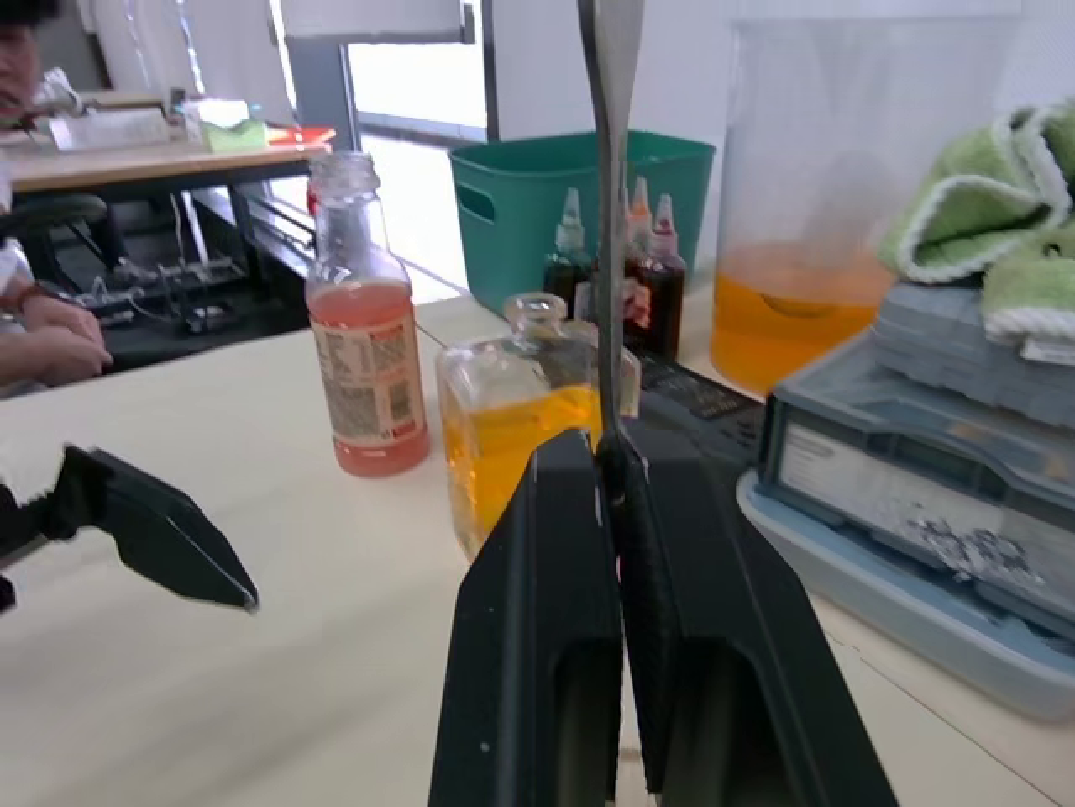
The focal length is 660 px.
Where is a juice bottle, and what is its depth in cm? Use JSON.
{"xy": [360, 306], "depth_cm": 37.4}
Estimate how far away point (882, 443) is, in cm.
30.0
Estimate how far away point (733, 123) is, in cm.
48.5
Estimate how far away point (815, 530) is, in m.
0.33
